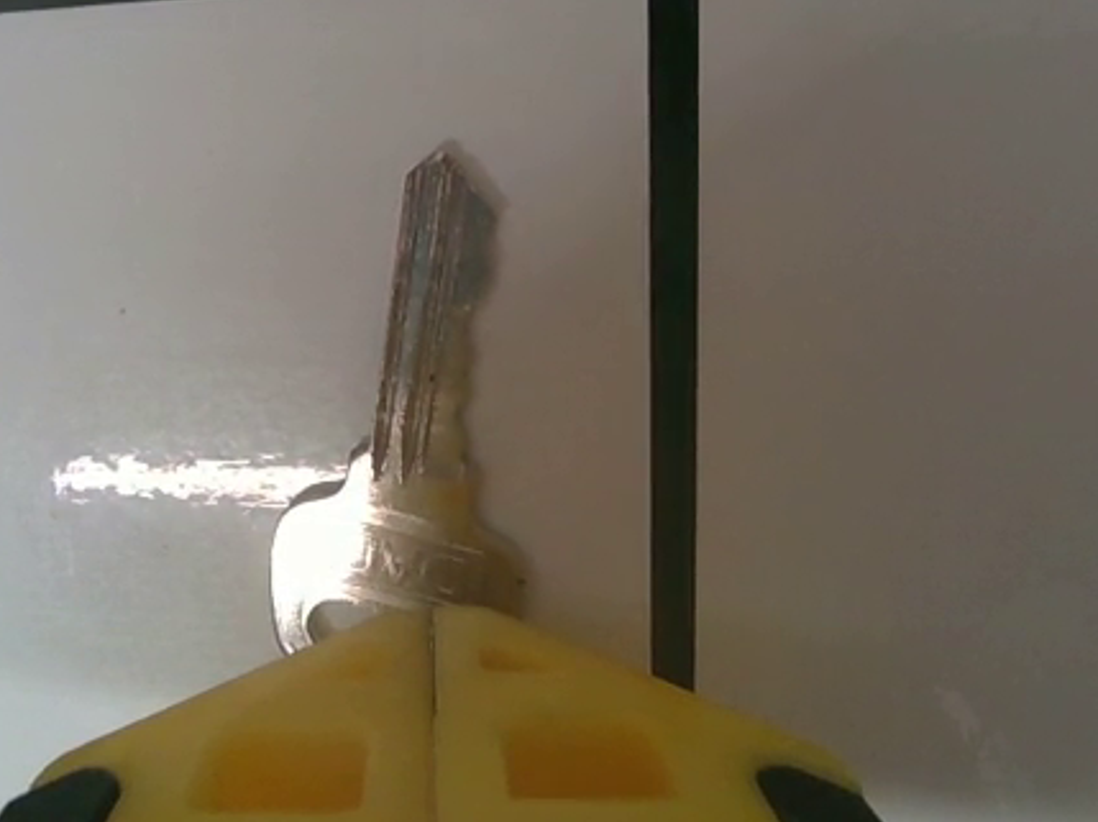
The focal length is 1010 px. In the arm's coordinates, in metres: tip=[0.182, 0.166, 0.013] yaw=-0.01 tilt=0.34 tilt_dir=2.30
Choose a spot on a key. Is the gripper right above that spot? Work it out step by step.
Key: at (426, 357)
Where the gripper would land: (447, 628)
Offset right in the image ≈ -0.001 m
Offset up in the image ≈ 0.028 m
Image right, in the arm's axes = (cos(yaw), sin(yaw)) = (cos(-0.01), sin(-0.01)) = (1.000, -0.010)
Image up, in the arm's axes = (-sin(yaw), cos(yaw)) = (0.010, 1.000)
Move = offset right × image right + offset up × image up = -0.001 × (1.000, -0.010) + 0.028 × (0.010, 1.000) = (-0.001, 0.028) m
Goal = tip + move = (0.182, 0.166) + (-0.001, 0.028) = (0.181, 0.194) m
Length of the move = √((-0.001)² + 0.028²) = 0.028 m
Lined up (within 0.02 m)? 0.028 ≥ 0.02, so no
